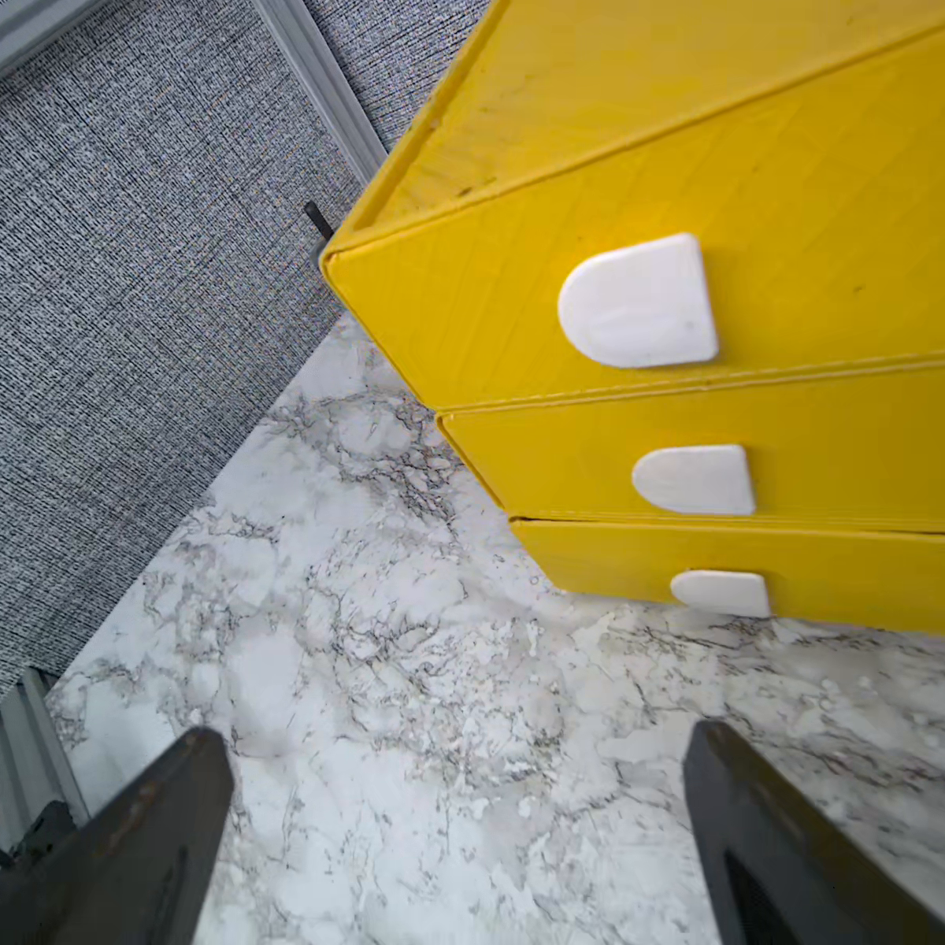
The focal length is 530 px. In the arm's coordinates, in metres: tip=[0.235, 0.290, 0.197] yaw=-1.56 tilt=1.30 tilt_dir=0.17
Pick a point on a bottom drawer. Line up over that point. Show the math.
Bottom drawer: at (876, 579)
Spot straight below the gripper: (690, 917)
Gap right in the image ≈ 0.104 m
Gap up in the image ≈ 0.080 m
Image right, in the arm's axes = (cos(yaw), sin(yaw)) = (cos(-1.56), sin(-1.56)) = (0.011, -1.000)
Image up, in the arm's axes = (-sin(yaw), cos(yaw)) = (1.000, 0.011)
Move = gap right × image right + gap up × image up = 0.104 × (0.011, -1.000) + 0.080 × (1.000, 0.011) = (0.081, -0.103) m
Target = tip + move = (0.235, 0.290) + (0.081, -0.103) = (0.316, 0.187) m
Distance to move = √(0.081² + (-0.103)²) = 0.131 m
Lined up to begin with (within 0.02 m)? 0.131 ≥ 0.02, so no
